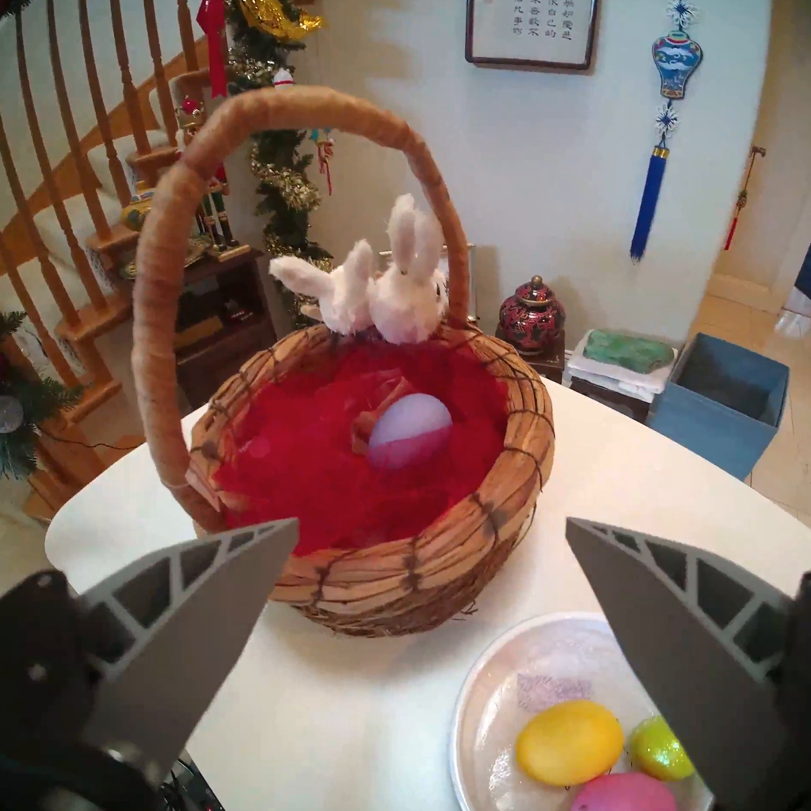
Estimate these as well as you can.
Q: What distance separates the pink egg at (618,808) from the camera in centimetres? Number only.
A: 15.2
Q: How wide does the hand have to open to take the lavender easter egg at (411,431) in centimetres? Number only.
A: 3.6
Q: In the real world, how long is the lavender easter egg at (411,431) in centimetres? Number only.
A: 5.2
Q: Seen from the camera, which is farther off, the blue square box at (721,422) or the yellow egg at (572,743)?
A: blue square box
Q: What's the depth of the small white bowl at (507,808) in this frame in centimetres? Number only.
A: 18.5
